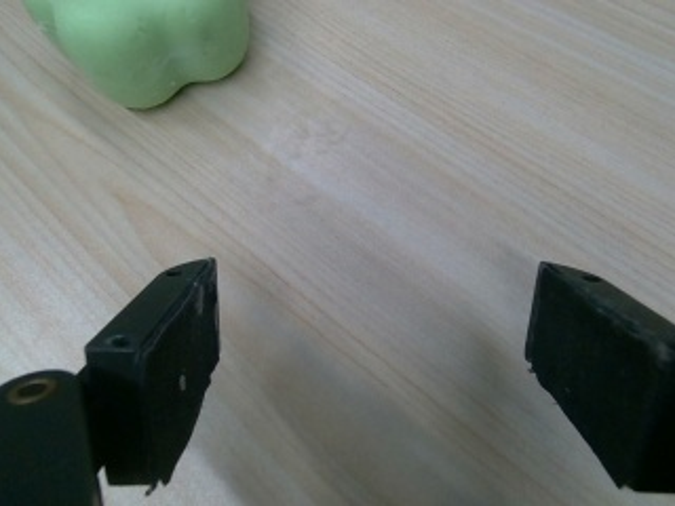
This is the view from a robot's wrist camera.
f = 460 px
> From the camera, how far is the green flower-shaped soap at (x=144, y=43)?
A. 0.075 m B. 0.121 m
B. 0.121 m
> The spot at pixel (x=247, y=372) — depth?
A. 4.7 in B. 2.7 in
A. 4.7 in
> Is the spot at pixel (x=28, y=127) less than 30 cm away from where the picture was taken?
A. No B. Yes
B. Yes
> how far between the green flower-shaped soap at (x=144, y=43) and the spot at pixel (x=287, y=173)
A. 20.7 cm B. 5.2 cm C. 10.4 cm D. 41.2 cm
B. 5.2 cm
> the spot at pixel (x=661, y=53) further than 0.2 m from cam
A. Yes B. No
B. No
